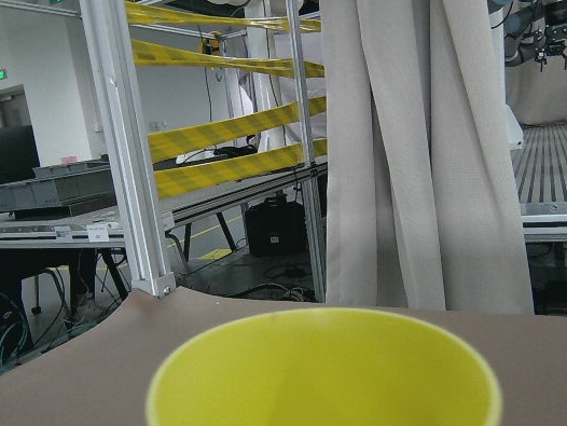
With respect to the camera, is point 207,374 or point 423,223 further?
point 423,223

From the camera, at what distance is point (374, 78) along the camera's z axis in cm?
87.0

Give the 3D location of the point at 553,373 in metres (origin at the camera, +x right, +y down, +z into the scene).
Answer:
(0.158, 0.094, 0.290)

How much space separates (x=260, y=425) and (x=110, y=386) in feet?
0.811

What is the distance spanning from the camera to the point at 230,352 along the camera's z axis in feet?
0.442

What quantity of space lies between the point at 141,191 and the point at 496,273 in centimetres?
63.9

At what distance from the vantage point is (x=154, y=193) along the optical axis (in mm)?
514

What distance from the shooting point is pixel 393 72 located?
859 mm

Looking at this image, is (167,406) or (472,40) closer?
(167,406)

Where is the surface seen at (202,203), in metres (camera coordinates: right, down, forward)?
(-0.257, -0.030, 1.584)

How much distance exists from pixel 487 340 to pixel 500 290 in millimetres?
579

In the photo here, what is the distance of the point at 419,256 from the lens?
87.9cm

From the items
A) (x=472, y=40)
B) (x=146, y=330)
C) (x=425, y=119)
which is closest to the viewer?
(x=146, y=330)

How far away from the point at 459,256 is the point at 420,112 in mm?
261

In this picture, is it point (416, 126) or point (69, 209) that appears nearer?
point (416, 126)

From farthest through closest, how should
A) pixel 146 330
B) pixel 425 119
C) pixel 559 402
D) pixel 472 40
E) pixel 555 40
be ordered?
pixel 555 40 > pixel 425 119 > pixel 472 40 > pixel 146 330 > pixel 559 402

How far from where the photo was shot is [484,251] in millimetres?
868

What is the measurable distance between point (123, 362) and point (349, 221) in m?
0.626

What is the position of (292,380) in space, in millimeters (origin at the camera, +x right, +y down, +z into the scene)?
(3, 49, 144)

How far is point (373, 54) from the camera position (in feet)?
2.834

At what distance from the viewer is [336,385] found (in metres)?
0.143

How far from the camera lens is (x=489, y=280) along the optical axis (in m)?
0.872

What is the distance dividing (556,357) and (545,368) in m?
0.016
